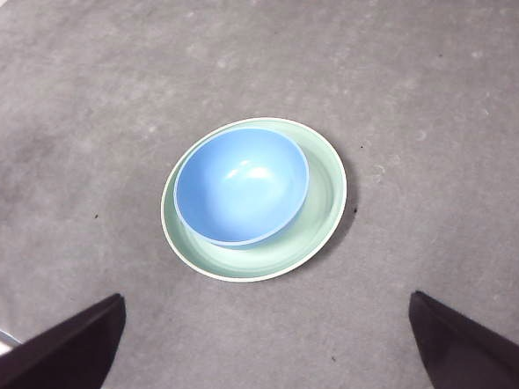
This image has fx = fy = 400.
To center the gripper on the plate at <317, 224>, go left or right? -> Right.
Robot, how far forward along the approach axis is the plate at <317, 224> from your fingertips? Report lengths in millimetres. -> 277 mm.
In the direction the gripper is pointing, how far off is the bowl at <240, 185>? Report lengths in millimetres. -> 329 mm.
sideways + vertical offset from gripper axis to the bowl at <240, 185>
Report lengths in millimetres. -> Left: 31 mm, then down: 66 mm.
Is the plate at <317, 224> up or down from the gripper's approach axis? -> Down.
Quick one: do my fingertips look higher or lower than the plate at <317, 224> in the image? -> Lower.
